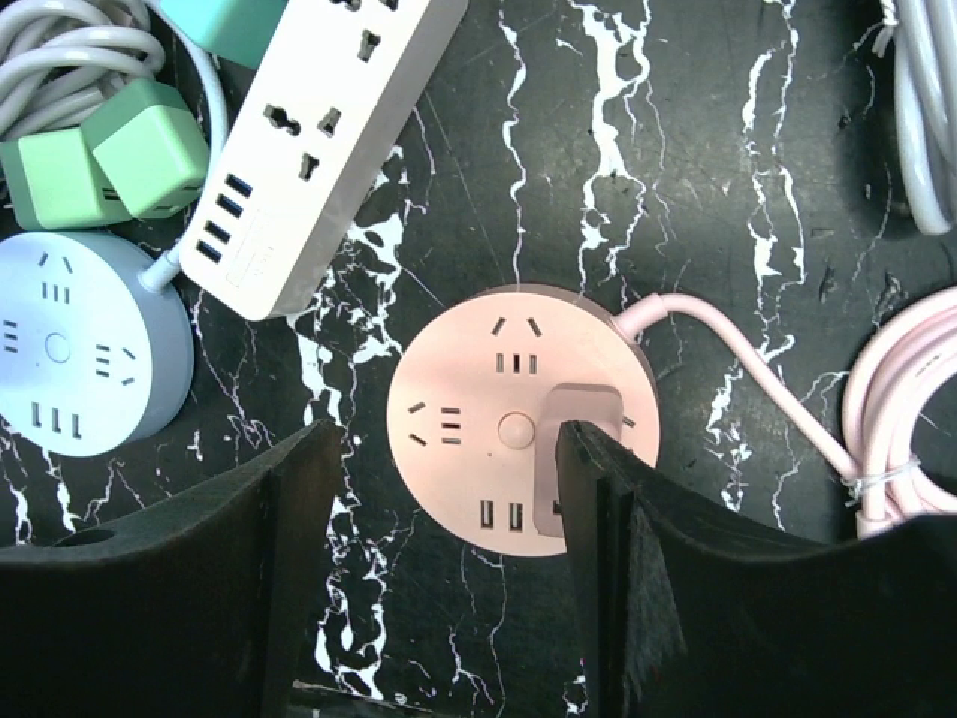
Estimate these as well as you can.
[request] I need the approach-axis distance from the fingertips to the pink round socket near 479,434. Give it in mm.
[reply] About 45 millimeters.
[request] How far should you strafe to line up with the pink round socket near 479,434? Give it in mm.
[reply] Right: 9 millimeters.
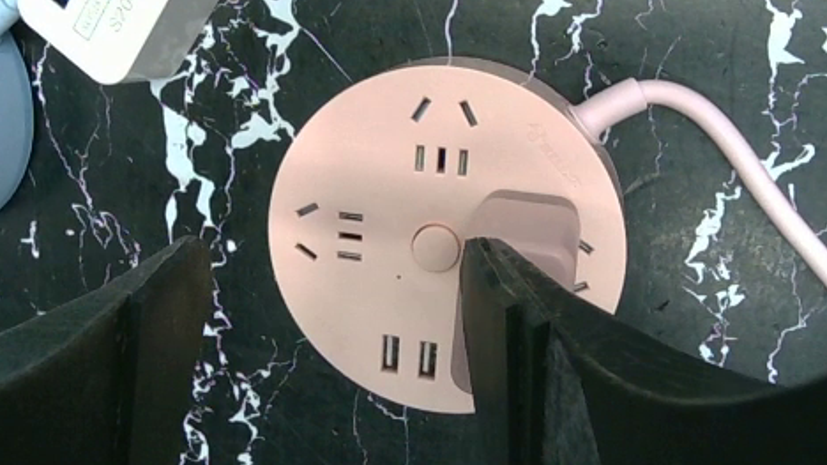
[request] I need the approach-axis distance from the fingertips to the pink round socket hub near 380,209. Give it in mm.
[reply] About 41 millimeters.
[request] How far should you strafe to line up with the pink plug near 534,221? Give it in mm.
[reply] Right: 49 millimeters.
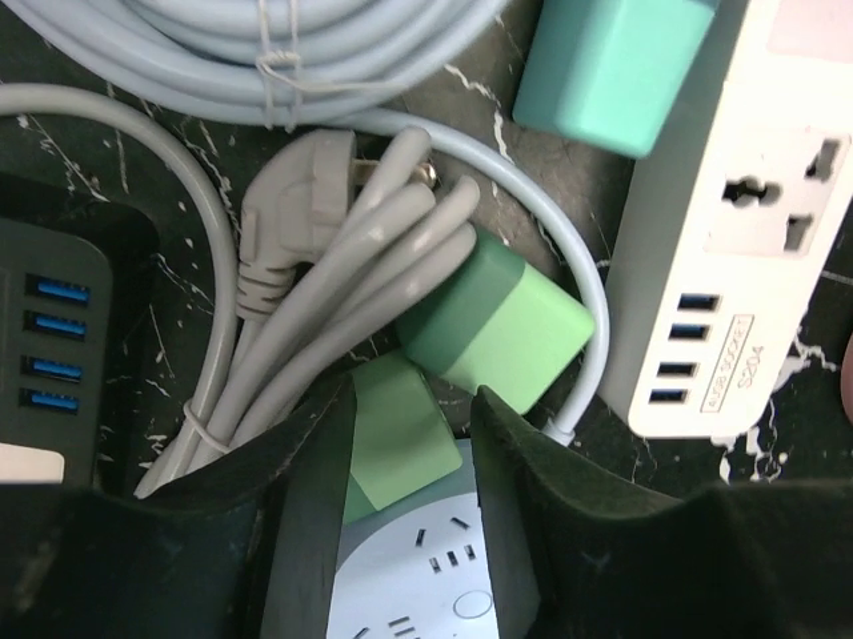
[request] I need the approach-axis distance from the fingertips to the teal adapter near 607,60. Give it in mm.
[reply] About 31 millimeters.
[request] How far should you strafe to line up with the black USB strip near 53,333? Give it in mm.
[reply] Left: 86 millimeters.
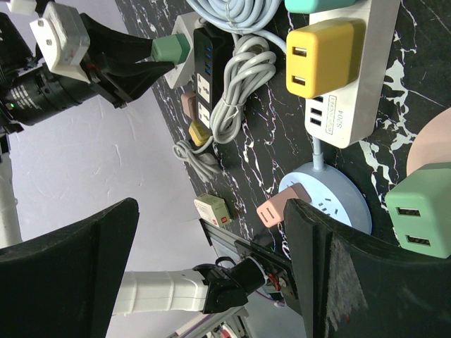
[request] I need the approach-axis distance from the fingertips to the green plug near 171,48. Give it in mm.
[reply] About 290 millimeters.
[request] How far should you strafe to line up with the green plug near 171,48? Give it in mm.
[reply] Left: 62 millimeters.
